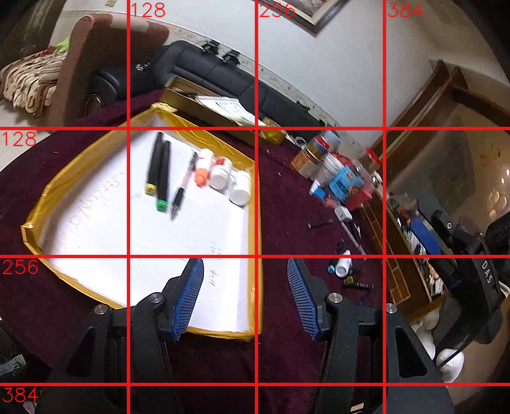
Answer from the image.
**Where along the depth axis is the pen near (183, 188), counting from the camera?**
about 26.8 centimeters

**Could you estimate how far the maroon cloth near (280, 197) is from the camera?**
about 43.5 centimeters

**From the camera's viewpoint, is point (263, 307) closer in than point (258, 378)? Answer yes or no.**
no

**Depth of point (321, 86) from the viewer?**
about 144.9 centimeters

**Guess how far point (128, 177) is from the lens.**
about 21.8 centimeters

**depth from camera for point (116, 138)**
about 21.1 centimeters

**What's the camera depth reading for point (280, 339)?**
about 20.1 centimeters

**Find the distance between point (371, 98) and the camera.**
about 141.5 centimeters

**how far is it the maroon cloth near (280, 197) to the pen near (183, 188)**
about 23.6 centimeters

